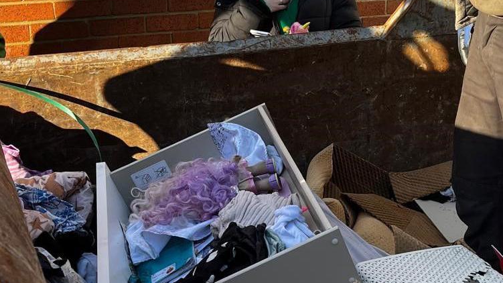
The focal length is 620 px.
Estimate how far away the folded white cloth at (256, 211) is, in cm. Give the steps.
Opposite edges: (211, 224), (301, 205)
Actual size ~ 30.8 cm
Size in the image = sqrt((301 - 211)**2 + (224 - 205)**2) = 92 px
Depth = focal length * actual size / size in the image = 620 * 30.8 / 92 = 207.6 cm
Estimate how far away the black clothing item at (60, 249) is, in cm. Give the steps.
Opposite edges: (34, 246), (96, 242)
Actual size ~ 22.5 cm
Size in the image = sqrt((96 - 34)**2 + (246 - 242)**2) = 62 px
Depth = focal length * actual size / size in the image = 620 * 22.5 / 62 = 225.0 cm
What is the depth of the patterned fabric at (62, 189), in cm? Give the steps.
Opposite edges: (15, 179), (88, 220)
Actual size ~ 36.1 cm
Size in the image = sqrt((88 - 15)**2 + (220 - 179)**2) = 84 px
Depth = focal length * actual size / size in the image = 620 * 36.1 / 84 = 266.5 cm
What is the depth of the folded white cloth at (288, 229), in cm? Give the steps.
Opposite edges: (277, 209), (298, 245)
Actual size ~ 12.7 cm
Size in the image = sqrt((298 - 277)**2 + (245 - 209)**2) = 42 px
Depth = focal length * actual size / size in the image = 620 * 12.7 / 42 = 187.5 cm
